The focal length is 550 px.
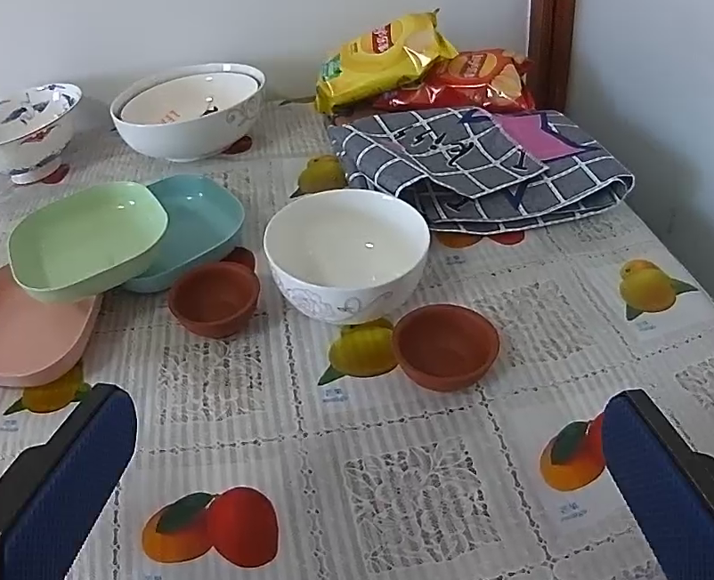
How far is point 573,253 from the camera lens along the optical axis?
1.537ft

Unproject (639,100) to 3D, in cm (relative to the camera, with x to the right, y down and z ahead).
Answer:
(37.2, -24.2, 62.1)

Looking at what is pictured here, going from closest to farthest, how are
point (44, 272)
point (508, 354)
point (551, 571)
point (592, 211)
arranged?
point (551, 571) → point (508, 354) → point (44, 272) → point (592, 211)

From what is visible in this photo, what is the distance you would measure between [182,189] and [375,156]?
20.3 centimetres

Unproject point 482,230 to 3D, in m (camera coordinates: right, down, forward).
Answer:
(0.113, -0.052, 0.485)

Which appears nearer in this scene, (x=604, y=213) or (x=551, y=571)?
(x=551, y=571)

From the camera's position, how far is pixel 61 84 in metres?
0.676

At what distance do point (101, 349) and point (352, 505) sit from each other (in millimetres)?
238

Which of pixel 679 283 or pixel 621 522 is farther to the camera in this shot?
pixel 679 283

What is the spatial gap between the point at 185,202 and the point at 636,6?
0.601 metres

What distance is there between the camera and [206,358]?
1.317 ft

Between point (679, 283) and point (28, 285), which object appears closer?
point (28, 285)

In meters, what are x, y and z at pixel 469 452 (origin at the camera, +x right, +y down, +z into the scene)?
(0.070, 0.104, 0.332)

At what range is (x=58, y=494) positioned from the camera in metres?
0.078

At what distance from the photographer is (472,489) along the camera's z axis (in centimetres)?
31.4

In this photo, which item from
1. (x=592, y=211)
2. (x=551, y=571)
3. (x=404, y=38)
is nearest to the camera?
(x=551, y=571)

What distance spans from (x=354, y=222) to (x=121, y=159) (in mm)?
370

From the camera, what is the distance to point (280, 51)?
28.55 inches

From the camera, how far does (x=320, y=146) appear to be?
63.6cm

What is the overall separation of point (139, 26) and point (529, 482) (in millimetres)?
719

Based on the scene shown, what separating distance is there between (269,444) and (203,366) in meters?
0.087

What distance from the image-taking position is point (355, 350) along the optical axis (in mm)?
404

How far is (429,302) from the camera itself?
43.7 centimetres
